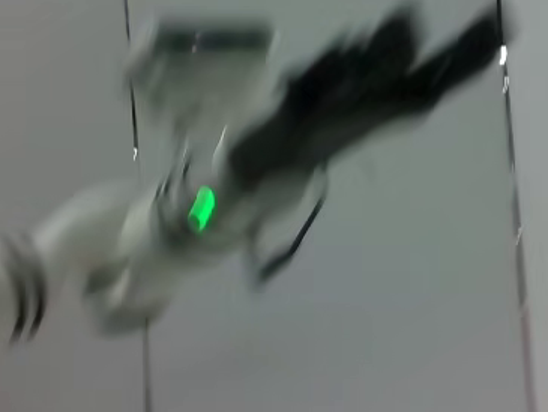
Along the camera's viewing axis, the spot at pixel <398, 336> is 881 mm out.
The camera sees the spot at pixel <493, 163> at a depth of 904 mm.
The vector from the spot at pixel <398, 336> to the spot at pixel <466, 254> has a length of 105 mm.
Taking depth into account, the spot at pixel <77, 378> and the spot at pixel <493, 163> are 447 mm apart.
Looking through the camera, the spot at pixel <466, 254> is about 896 mm away.
The estimated depth of the spot at pixel <473, 287> from the camera is 896 mm.
